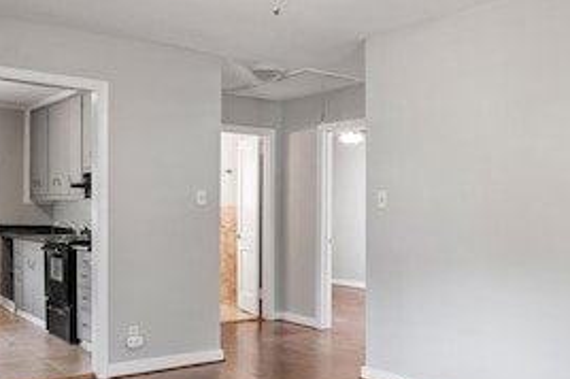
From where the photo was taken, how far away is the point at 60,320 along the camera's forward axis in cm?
665

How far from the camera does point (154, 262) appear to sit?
535 centimetres

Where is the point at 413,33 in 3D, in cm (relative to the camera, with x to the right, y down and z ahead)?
(89, -106, 467)

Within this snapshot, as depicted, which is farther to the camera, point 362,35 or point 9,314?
point 9,314

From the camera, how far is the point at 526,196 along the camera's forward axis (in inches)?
153

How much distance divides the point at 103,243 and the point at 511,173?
291 centimetres

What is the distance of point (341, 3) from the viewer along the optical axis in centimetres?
425

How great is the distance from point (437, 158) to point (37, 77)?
275 cm

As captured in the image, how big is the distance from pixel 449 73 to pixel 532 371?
1.92m

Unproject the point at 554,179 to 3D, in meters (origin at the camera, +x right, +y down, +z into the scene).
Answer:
(1.51, -0.05, 3.73)

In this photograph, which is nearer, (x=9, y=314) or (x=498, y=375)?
(x=498, y=375)

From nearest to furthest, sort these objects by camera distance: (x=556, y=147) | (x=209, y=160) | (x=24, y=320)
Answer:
(x=556, y=147)
(x=209, y=160)
(x=24, y=320)

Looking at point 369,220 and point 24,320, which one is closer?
point 369,220

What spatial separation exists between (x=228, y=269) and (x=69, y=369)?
3.43m

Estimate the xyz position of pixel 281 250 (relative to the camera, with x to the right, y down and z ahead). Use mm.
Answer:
(-13, 685, 7747)

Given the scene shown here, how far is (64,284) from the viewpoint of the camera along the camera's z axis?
258 inches

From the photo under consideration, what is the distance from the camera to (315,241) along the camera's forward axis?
23.8 feet

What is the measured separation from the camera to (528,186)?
12.7 ft

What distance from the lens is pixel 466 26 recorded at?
429cm

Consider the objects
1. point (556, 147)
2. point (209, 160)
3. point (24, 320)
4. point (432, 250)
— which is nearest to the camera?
point (556, 147)

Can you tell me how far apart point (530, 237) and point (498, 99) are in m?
0.86

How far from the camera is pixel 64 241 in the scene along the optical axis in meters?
6.91

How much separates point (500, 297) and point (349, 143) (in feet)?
24.3
